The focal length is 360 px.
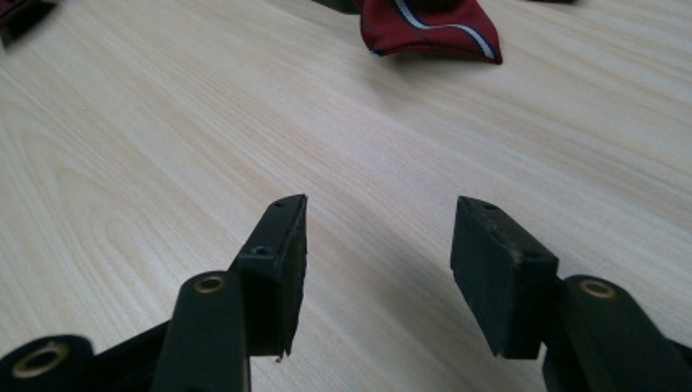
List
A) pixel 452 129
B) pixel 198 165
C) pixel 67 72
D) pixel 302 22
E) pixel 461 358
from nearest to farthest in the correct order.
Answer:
pixel 461 358 → pixel 452 129 → pixel 198 165 → pixel 302 22 → pixel 67 72

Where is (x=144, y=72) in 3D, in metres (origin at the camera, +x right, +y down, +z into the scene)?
(-0.117, -0.071, 0.205)

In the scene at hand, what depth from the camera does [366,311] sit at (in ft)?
0.432

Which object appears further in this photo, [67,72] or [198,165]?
[67,72]

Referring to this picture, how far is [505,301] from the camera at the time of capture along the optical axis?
7.2 centimetres

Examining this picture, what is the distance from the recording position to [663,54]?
144mm

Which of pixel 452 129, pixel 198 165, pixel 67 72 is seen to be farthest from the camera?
pixel 67 72

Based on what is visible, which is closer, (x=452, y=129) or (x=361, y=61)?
(x=452, y=129)

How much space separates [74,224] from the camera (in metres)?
0.174

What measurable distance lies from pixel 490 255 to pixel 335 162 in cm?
9.1

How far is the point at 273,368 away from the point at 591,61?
0.179 meters

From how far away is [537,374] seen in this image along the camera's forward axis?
0.108m

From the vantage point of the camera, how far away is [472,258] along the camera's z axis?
0.288 feet

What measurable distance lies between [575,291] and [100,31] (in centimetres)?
28.8

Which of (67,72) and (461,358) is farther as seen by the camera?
(67,72)

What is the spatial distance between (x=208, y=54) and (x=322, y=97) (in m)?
0.079

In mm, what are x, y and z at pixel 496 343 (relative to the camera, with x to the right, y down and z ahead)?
(33, 32, 76)

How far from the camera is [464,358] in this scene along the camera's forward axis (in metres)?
0.119

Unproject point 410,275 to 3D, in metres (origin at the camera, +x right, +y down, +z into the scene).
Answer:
(0.024, 0.030, 0.133)

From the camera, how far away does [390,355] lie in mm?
124

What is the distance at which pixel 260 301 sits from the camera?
0.070 meters

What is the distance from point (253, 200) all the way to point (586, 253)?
132 millimetres

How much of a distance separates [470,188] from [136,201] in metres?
0.155
